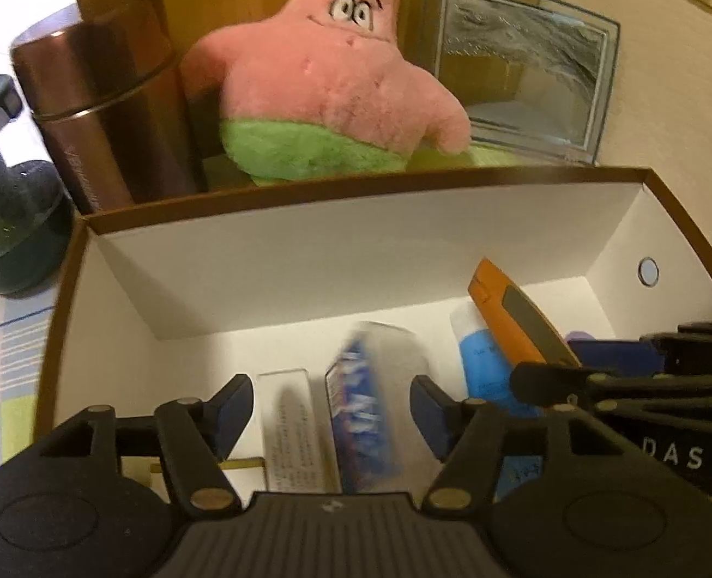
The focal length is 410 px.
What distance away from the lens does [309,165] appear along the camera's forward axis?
0.275 metres

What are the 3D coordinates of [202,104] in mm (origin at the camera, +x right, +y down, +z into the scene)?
(-115, -141, 272)

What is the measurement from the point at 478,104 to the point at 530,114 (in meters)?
0.058

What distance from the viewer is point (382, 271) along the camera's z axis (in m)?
0.237

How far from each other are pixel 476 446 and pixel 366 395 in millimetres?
120

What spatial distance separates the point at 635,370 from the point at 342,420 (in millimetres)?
141

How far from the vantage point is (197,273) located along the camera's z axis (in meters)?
0.204

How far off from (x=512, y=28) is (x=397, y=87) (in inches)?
7.00

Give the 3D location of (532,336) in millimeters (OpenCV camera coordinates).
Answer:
(80, 22, 172)

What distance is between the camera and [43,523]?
0.138ft

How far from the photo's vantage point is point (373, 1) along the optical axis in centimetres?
25.9

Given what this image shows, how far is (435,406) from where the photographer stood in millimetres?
112

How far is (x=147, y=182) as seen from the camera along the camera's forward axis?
25.3 cm

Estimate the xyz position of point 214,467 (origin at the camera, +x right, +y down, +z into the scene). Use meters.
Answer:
(-0.027, 0.034, 0.069)

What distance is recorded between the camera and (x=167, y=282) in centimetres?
20.3

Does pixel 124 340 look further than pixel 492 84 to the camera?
No

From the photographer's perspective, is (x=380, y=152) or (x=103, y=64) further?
(x=380, y=152)

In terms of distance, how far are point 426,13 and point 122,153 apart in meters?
0.298

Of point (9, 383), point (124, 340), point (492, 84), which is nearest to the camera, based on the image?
point (124, 340)

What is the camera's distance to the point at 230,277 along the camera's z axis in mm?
212

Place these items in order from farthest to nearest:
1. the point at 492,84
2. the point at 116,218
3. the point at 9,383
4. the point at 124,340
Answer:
the point at 492,84 > the point at 9,383 > the point at 124,340 > the point at 116,218

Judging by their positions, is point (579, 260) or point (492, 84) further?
point (492, 84)

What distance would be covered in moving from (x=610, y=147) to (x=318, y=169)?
36.2 centimetres
